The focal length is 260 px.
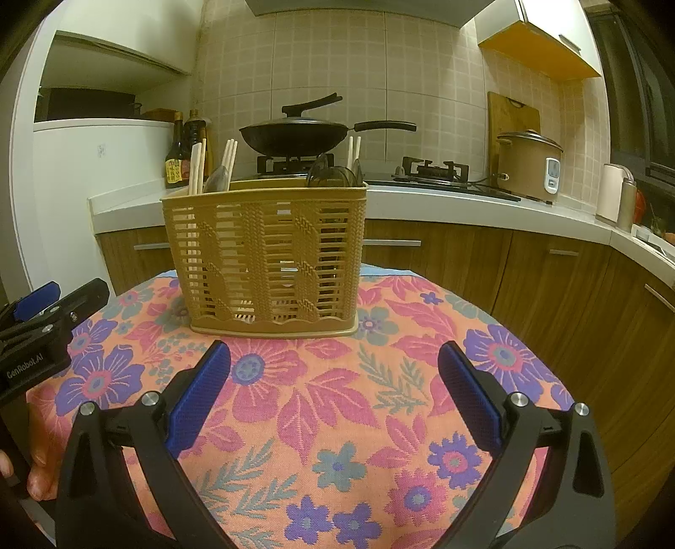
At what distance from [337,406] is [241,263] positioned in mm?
144

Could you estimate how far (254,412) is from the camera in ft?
0.56

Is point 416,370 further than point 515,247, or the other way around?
point 515,247

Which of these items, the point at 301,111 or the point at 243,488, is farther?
the point at 301,111

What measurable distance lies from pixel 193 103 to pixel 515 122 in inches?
56.17

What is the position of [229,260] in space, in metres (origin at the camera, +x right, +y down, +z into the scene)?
(-0.094, -0.013, 0.215)

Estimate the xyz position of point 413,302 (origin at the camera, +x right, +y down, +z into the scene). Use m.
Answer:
(0.097, 0.035, 0.315)

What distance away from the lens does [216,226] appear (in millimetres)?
200

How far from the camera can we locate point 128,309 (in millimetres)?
271

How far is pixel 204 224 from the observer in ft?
0.65

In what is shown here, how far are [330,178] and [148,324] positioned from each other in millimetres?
269

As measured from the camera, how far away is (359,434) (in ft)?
0.52

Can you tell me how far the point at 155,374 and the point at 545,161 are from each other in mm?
1083

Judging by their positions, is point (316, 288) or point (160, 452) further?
point (316, 288)

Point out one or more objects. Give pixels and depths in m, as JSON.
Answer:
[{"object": "rice cooker", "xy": [527, 165], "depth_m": 0.649}, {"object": "stove", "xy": [288, 167], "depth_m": 0.687}, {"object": "floral tablecloth", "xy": [346, 401], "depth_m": 0.187}, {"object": "tan slatted utensil basket", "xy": [265, 262], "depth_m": 0.217}, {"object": "metal spoon", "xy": [217, 180], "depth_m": 0.242}, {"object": "cutting board", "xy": [512, 123], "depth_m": 0.815}]

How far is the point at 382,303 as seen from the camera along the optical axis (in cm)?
31.4

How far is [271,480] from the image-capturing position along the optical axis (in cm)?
12.3

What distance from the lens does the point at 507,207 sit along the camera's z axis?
1.412ft
